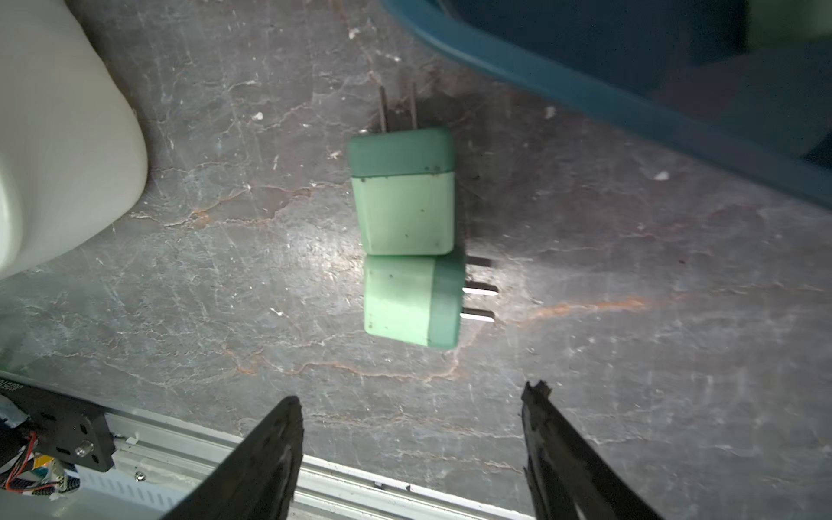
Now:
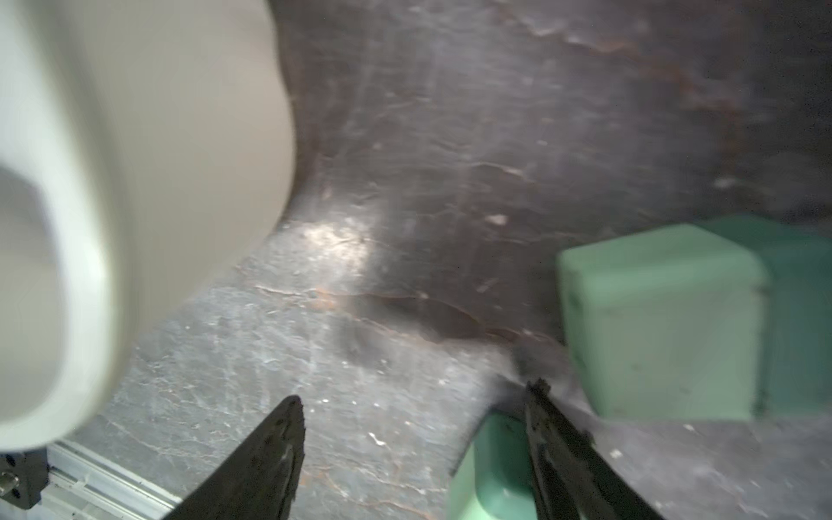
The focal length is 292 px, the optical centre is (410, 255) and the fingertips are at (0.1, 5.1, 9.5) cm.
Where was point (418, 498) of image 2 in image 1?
[323, 351]
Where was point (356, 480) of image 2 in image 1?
[281, 353]
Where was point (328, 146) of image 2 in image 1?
[159, 114]
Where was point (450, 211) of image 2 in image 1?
[233, 123]
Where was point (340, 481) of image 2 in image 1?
[273, 359]
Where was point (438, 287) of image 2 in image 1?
[253, 177]
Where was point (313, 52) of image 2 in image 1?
[129, 63]
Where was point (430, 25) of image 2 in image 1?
[173, 21]
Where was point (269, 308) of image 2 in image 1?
[177, 238]
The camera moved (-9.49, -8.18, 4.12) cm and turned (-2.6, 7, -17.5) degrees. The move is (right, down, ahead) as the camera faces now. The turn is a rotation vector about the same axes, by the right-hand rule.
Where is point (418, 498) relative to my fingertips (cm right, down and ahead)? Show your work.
Same point in image 1: (323, 351)
Lens distortion: small
Without the rotation = (323, 351) rotated by (2.6, -7, 17.5) degrees = (260, 304)
Disparity in y = 304 − 498 = -194 px
Pixels from centre = 304 − 255 = 49 px
Depth = (focal length × move down − pixels from centre × move ahead) ÷ disparity = (292 × (-8.18) − 49 × 4.12) ÷ (-194) = (-2388.56 − 201.88) ÷ (-194) = -2590.44 ÷ (-194) = 13.4 cm
Right of the camera ≈ 0.4 cm
Down from the camera ≈ 10.5 cm
Offset = (right, down, depth) − fingertips = (0.4, 10.5, 13.4) − (0.1, 5.1, 9.5) = (0.3, 5.4, 3.9) cm
If I closed now, would that point be between the fingertips? no
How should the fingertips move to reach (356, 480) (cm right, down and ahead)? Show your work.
Same point in image 1: (281, 353)
Lens distortion: small
Without the rotation = (281, 353) rotated by (2.6, -7, 17.5) degrees = (214, 294)
Disparity in y = 294 − 480 = -186 px
Pixels from centre = 294 − 255 = 39 px
Depth = (focal length × move down − pixels from centre × move ahead) ÷ disparity = (292 × (-8.18) − 39 × 4.12) ÷ (-186) = (-2388.56 − 160.68) ÷ (-186) = -2549.24 ÷ (-186) = 13.7 cm
Right of the camera ≈ -2.5 cm
Down from the camera ≈ 9.9 cm
Offset = (right, down, depth) − fingertips = (-2.5, 9.9, 13.7) − (0.1, 5.1, 9.5) = (-2.6, 4.8, 4.2) cm
If I closed now, would that point be between the fingertips? no
